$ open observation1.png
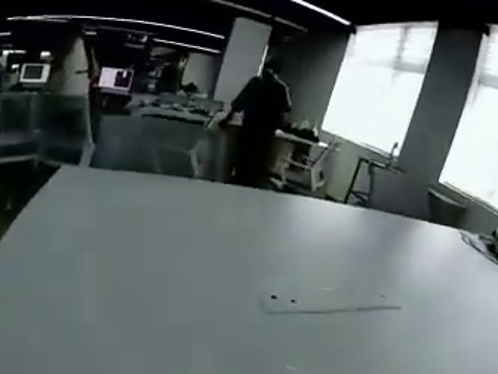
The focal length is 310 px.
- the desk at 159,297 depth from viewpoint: 0.41m.
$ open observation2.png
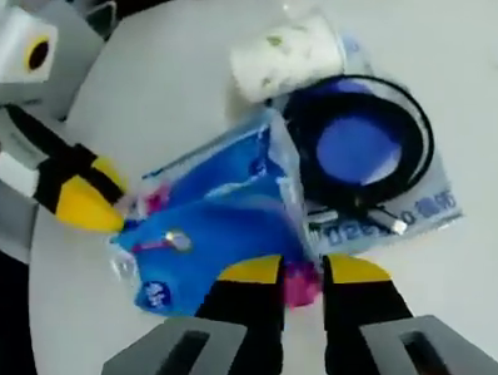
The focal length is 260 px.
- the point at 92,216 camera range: 0.14m.
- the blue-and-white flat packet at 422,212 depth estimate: 0.14m.
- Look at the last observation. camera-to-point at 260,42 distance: 0.17m.
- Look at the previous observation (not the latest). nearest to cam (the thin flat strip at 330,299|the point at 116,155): The thin flat strip at 330,299.
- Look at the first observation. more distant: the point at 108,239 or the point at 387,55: The point at 387,55.
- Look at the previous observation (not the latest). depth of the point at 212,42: 5.63m.
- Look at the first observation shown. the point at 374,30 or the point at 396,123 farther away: The point at 374,30.
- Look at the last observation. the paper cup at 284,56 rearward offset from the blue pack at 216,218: 0.04m.
